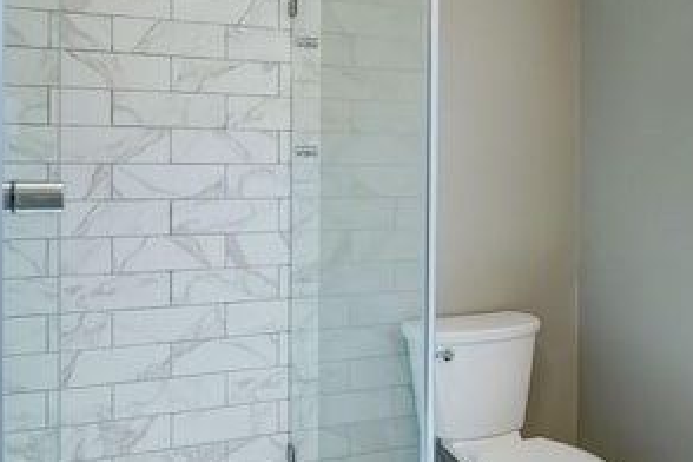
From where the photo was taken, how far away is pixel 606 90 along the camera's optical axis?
2.22m

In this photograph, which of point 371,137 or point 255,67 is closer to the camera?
point 371,137

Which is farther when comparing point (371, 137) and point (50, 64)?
point (371, 137)

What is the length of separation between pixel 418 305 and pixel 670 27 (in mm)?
1267

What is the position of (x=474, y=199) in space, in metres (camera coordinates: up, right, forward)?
(0.11, 0.46, 2.26)

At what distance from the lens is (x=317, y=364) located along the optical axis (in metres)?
2.06

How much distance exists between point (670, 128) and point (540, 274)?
2.25 ft

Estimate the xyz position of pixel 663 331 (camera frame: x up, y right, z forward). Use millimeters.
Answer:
(-317, 1007, 1983)

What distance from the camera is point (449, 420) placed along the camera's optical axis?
1973 mm

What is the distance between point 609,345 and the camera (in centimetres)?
222

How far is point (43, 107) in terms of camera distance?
112 centimetres

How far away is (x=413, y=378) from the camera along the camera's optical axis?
1497 mm

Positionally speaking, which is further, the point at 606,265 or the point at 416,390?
the point at 606,265

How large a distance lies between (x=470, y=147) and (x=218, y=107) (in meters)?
0.85

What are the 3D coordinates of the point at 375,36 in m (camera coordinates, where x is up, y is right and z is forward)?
(0.49, 0.08, 1.66)

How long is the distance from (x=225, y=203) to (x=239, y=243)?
0.13m

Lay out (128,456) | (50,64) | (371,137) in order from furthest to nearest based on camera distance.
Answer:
(128,456) > (371,137) > (50,64)

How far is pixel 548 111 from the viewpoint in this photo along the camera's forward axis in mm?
2343

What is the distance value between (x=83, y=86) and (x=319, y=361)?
1.05m

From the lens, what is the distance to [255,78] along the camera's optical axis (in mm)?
2088

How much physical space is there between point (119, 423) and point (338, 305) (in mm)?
727

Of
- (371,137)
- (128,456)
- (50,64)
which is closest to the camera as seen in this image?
(50,64)

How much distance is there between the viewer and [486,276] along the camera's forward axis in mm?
2265
